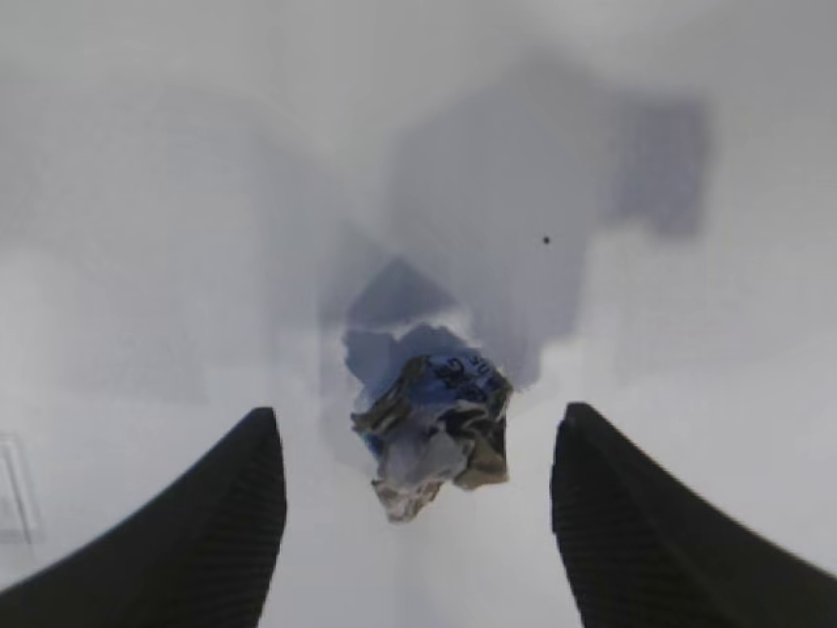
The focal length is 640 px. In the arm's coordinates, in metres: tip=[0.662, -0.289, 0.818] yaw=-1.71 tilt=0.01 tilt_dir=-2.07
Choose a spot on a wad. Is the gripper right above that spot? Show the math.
Wad: at (434, 432)
Spot straight below the gripper: (414, 417)
Offset right in the picture ~ 0.003 m
Offset up in the picture ~ -0.001 m
Picture right, in the arm's axes = (cos(yaw), sin(yaw)) = (cos(-1.71), sin(-1.71)) = (-0.139, -0.990)
Picture up, in the arm's axes = (-sin(yaw), cos(yaw)) = (0.990, -0.139)
Move = offset right * picture right + offset up * picture up = 0.003 * (-0.139, -0.990) + (-0.001) * (0.990, -0.139) = (-0.001, -0.003) m
Target = tip + move = (0.662, -0.289) + (-0.001, -0.003) = (0.661, -0.292) m
Length of the move = sqrt((-0.001)**2 + (-0.003)**2) = 0.003 m
Lined up (within 0.02 m)? 0.003 < 0.02, so yes
